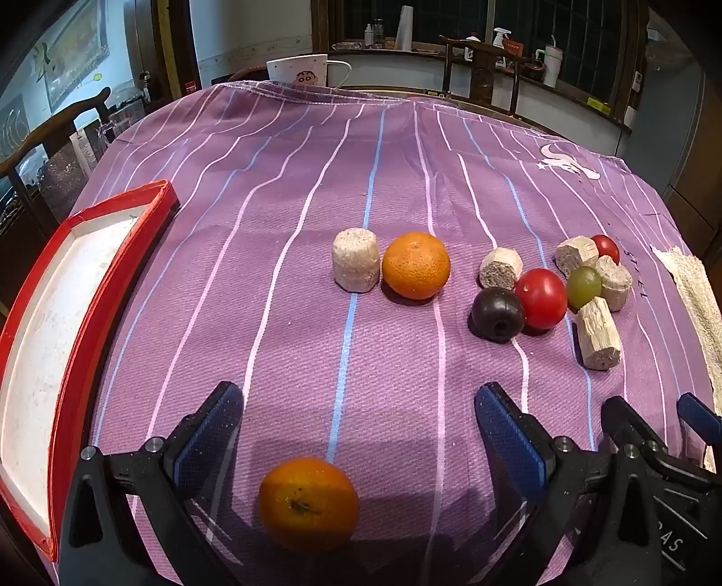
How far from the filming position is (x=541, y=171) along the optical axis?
0.784ft

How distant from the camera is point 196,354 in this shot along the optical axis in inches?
4.72

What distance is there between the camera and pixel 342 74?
1131 mm

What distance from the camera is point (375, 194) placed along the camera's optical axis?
19.4 centimetres

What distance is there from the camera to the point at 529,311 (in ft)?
0.390

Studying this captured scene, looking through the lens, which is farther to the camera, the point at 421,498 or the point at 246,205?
the point at 246,205

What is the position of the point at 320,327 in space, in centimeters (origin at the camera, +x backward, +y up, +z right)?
(-13.0, -1.1, -1.8)

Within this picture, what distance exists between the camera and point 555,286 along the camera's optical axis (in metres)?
0.115

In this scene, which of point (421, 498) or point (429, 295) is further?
point (429, 295)

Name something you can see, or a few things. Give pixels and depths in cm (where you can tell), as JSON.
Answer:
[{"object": "green grape", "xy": [584, 284], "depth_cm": 12.6}, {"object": "dark plum", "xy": [497, 314], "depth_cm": 11.6}, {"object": "red-rimmed white tray", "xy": [67, 288]}, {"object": "white mug", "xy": [300, 70], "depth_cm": 30.6}, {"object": "orange", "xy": [309, 502], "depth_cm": 6.5}]

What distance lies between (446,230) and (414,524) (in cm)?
16.5

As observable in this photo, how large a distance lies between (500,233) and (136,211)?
12.78 inches

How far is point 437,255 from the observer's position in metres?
0.127

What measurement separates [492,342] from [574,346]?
0.185 ft

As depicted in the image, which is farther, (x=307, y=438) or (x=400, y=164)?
(x=400, y=164)

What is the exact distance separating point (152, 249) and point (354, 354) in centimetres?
17.4

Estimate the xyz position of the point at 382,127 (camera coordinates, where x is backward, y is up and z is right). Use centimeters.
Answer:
(-28.4, 21.1, 2.8)

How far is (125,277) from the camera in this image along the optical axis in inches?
5.32
